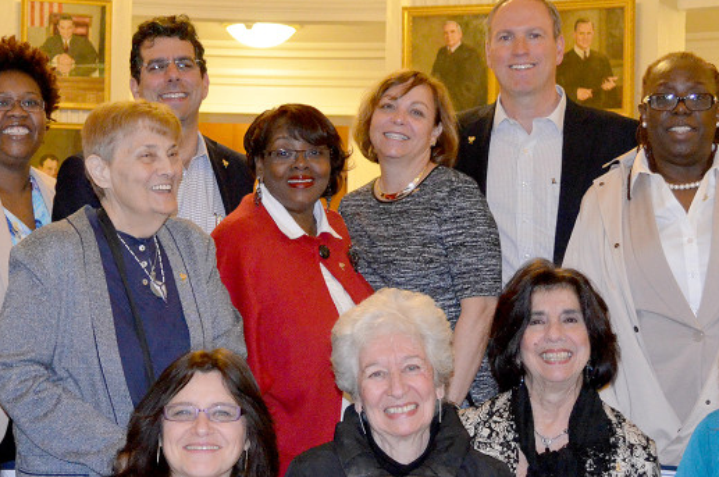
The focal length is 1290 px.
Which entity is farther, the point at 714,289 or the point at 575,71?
the point at 575,71

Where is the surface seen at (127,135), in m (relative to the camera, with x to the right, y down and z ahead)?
(-0.63, -0.28, 3.49)

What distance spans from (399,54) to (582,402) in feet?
31.1

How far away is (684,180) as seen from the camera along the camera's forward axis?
4.10 metres

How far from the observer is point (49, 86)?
14.4 feet

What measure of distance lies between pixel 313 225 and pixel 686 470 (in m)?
1.32

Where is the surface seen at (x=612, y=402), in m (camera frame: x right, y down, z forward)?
(0.79, 0.52, 4.10)

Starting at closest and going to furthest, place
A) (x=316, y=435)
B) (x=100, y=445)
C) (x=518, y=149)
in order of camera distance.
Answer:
(x=100, y=445) < (x=316, y=435) < (x=518, y=149)

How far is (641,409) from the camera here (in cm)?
398

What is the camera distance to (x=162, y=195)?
137 inches

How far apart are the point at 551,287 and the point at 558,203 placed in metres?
1.11

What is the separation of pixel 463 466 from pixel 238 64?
1379 centimetres

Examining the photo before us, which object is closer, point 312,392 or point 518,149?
point 312,392

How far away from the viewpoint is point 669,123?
158 inches

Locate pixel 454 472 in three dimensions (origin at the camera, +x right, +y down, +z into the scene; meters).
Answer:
(0.23, 0.57, 3.17)

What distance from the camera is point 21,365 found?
10.8 ft

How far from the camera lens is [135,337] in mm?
3388

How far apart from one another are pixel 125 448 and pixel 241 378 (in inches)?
12.4

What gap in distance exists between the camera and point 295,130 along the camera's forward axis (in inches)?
158

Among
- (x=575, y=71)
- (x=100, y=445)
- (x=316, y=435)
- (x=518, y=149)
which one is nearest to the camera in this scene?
(x=100, y=445)

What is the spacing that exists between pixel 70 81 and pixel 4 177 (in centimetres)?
833

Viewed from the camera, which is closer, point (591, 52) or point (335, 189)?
point (335, 189)

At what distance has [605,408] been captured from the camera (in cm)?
358
